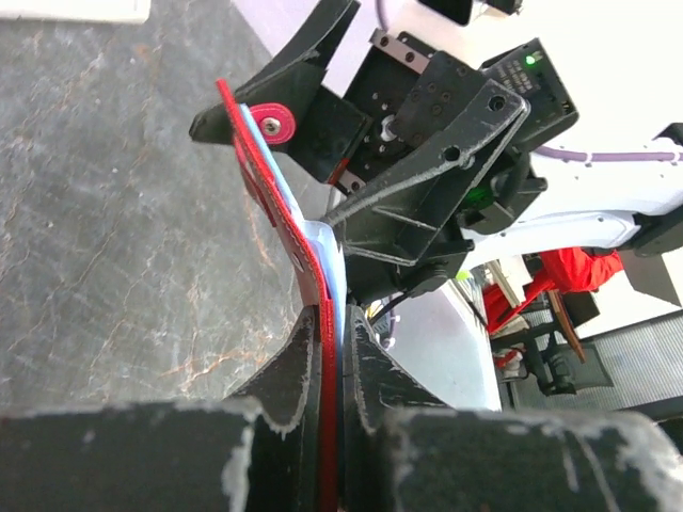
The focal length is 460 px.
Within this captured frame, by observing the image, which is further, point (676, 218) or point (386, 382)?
point (676, 218)

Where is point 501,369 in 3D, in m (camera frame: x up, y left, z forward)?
(-0.972, -1.363, 3.933)

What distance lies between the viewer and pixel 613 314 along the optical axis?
11.671 feet

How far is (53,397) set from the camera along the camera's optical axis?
23.3 cm

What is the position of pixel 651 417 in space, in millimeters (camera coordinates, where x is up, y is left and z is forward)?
(-1239, -2375, 3501)

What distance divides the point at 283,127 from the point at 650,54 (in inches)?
24.60

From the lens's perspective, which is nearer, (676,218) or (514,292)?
(676,218)

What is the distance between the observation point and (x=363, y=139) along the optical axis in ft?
0.92

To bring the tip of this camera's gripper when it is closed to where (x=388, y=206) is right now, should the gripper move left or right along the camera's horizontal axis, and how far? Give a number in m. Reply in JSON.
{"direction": "right", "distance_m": 0.025}

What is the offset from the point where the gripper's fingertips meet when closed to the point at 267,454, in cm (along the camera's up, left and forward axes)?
(0.1, 0.4, -10.8)

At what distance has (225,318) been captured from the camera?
362mm

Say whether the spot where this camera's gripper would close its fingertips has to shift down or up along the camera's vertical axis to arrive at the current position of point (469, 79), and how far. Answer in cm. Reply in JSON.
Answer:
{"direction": "up", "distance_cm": 11.1}

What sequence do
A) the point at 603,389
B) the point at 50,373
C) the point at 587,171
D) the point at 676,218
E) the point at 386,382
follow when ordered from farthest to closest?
1. the point at 603,389
2. the point at 676,218
3. the point at 587,171
4. the point at 50,373
5. the point at 386,382

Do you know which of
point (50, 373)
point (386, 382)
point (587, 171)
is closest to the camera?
point (386, 382)

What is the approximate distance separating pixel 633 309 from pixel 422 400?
4119 mm

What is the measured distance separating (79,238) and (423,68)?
0.749 ft

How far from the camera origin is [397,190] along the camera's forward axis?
0.696 feet

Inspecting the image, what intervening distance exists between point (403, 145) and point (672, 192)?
315 mm

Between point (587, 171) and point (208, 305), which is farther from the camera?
point (587, 171)

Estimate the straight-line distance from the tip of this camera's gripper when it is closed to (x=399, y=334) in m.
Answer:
0.50

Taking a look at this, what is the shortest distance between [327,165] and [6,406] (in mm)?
208

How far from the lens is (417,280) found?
1.553 feet

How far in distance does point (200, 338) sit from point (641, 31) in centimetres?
67.7

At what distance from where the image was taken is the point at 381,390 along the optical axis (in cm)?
8.1

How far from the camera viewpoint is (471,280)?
1140mm

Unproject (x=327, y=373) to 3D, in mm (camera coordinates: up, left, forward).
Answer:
(-24, 3, 95)

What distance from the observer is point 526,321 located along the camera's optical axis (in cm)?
372.6
